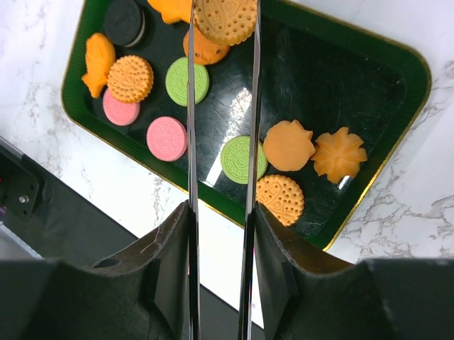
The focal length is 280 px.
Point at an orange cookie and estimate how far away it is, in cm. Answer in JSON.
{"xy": [289, 148], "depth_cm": 22.8}
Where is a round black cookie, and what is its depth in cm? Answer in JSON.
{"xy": [125, 18], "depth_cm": 26.9}
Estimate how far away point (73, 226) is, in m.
0.352
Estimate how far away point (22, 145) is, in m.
0.369
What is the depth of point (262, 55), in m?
0.240
